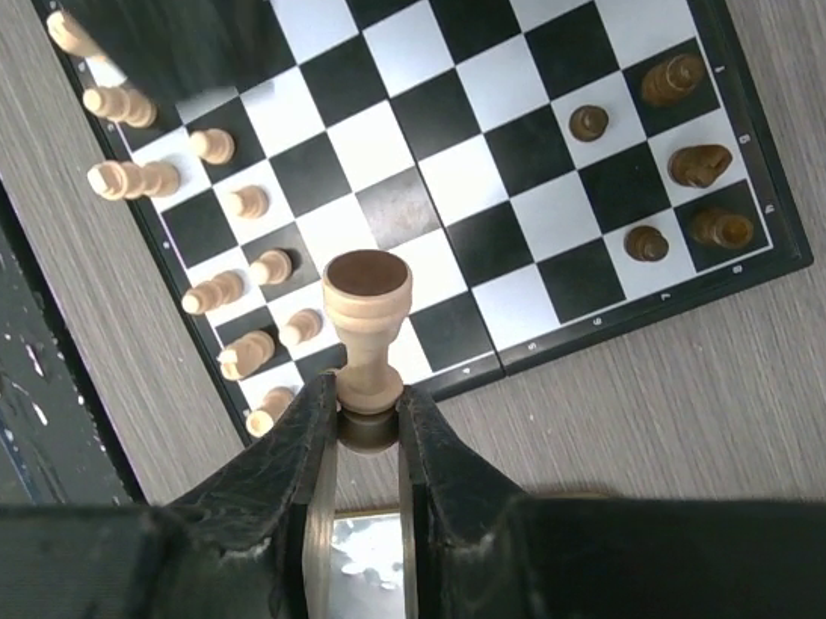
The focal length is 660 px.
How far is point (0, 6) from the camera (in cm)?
33.6
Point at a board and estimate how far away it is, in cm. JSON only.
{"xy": [411, 151], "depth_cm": 29.9}
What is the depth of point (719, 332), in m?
0.308
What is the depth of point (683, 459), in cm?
32.4
